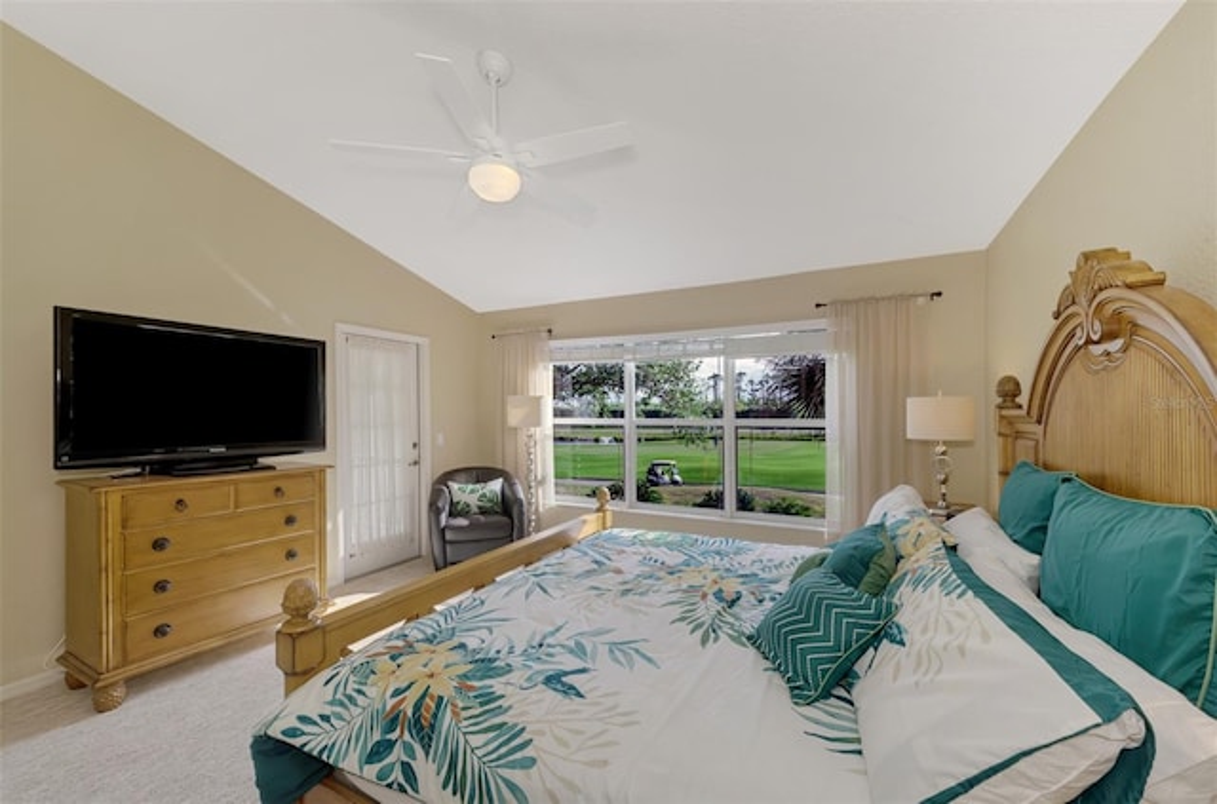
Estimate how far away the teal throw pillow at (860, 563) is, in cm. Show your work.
Edges: (882, 523), (849, 587)
Physical size ≈ 23.4 cm
Size in the image = √((882 − 849)² + (587 − 523)²) = 72 px
Focal length ≈ 500 px
Distance from the camera = focal length × physical size / size in the image = 500 × 23.4 / 72 = 162.5 cm
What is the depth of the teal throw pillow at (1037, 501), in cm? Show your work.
Edges: (1067, 471), (1032, 553)
Physical size ≈ 30.1 cm
Size in the image = √((1067 − 1032)² + (553 − 471)²) = 89 px
Distance from the camera = focal length × physical size / size in the image = 500 × 30.1 / 89 = 169.1 cm
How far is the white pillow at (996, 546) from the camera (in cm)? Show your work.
Edges: (950, 518), (1038, 591)
Physical size ≈ 37.4 cm
Size in the image = √((1038 − 950)² + (591 − 518)²) = 114 px
Distance from the camera = focal length × physical size / size in the image = 500 × 37.4 / 114 = 164.0 cm
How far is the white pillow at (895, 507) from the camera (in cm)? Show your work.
Edges: (864, 522), (925, 504)
Physical size ≈ 27.6 cm
Size in the image = √((925 − 864)² + (522 − 504)²) = 64 px
Distance from the camera = focal length × physical size / size in the image = 500 × 27.6 / 64 = 215.6 cm
